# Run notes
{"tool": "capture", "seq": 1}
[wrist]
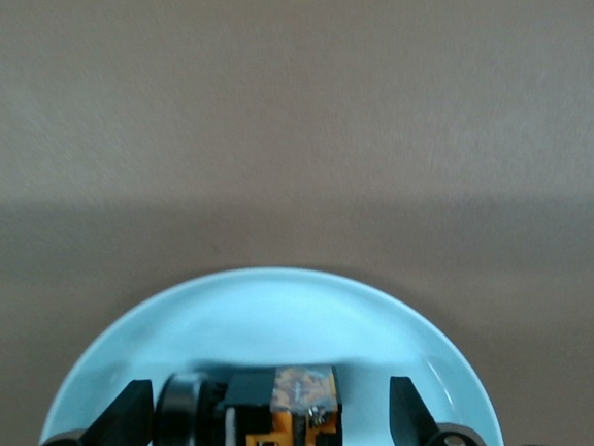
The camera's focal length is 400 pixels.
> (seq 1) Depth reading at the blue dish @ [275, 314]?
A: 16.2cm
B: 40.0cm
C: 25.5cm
A
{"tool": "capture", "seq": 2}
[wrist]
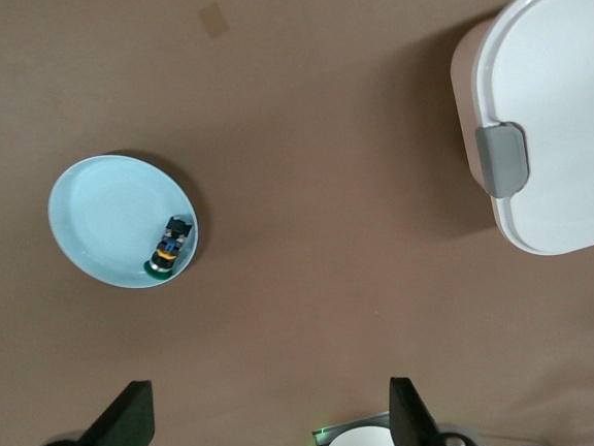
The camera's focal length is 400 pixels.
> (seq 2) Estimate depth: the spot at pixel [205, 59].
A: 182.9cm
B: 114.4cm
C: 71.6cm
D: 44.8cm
D
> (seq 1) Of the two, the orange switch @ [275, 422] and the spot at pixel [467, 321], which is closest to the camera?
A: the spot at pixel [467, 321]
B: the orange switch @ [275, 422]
B
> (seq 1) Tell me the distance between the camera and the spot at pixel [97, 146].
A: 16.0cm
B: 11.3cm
A
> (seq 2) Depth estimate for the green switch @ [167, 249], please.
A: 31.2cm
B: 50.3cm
B
